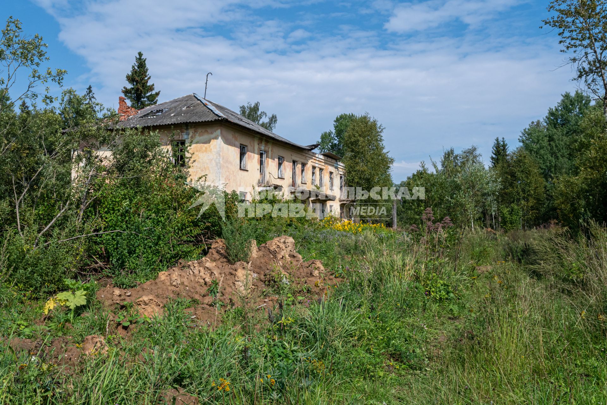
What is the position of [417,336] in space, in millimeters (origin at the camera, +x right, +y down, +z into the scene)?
(1469, 1734, 5230)

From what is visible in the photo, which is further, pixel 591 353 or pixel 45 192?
pixel 45 192

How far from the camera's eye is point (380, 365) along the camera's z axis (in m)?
4.61

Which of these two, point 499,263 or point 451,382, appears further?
point 499,263

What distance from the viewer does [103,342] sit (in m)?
4.20

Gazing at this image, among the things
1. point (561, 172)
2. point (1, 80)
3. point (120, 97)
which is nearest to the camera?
point (1, 80)

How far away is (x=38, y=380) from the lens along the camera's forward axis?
3.19 metres

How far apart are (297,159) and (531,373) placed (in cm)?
2329

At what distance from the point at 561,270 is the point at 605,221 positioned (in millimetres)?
3759

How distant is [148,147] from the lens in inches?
403

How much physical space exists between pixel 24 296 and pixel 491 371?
7162 mm

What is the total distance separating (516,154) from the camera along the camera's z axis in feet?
116

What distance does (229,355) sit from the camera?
382cm

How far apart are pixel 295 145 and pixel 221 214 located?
50.7 feet

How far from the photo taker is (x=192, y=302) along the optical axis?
612cm

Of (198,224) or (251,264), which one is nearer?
(251,264)

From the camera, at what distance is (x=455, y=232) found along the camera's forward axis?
33.7 feet

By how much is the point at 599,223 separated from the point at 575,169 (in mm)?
16393

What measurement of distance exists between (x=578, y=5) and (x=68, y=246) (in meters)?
21.1

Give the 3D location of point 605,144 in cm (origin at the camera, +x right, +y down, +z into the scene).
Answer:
(878, -169, 1177)

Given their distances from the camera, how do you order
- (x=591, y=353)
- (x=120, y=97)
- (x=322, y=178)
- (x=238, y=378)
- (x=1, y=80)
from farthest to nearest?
(x=322, y=178), (x=120, y=97), (x=1, y=80), (x=591, y=353), (x=238, y=378)

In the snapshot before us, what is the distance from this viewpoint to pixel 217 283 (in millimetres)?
6473

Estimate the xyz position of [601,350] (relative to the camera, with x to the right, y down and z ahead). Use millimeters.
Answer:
(3342, 1660, 4535)
